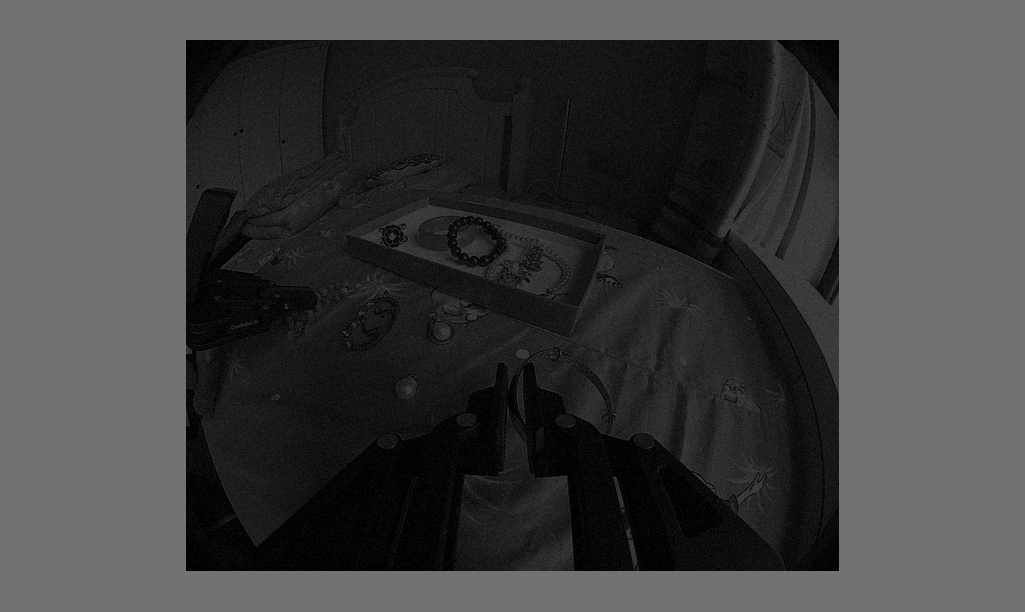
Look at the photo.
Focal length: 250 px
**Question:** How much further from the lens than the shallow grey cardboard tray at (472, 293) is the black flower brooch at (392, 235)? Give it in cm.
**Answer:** 6.3 centimeters

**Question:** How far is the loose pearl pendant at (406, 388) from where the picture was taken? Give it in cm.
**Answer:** 14.4 centimeters

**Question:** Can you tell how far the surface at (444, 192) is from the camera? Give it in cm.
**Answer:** 49.8 centimeters

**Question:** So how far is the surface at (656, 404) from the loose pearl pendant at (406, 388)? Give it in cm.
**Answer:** 17.4 centimeters

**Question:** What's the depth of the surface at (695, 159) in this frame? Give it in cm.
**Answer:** 49.2 centimeters

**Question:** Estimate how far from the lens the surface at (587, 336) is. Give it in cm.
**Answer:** 20.4 centimeters

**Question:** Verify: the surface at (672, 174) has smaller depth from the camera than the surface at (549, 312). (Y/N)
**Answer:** N

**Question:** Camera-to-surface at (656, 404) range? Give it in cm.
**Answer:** 15.4 centimeters

